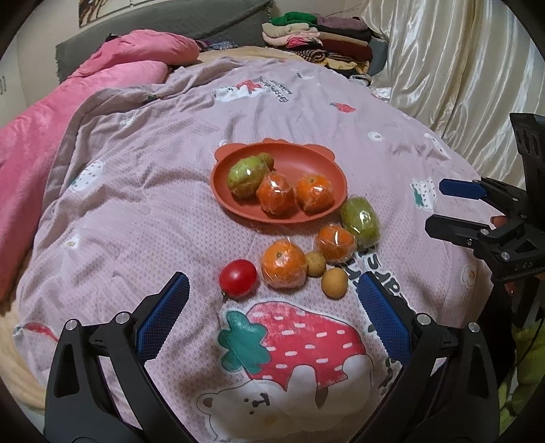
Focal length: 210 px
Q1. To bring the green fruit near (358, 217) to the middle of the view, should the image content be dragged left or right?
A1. left

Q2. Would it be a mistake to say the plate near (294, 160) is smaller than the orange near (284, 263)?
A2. yes

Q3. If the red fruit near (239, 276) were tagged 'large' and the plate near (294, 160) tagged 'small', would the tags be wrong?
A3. yes

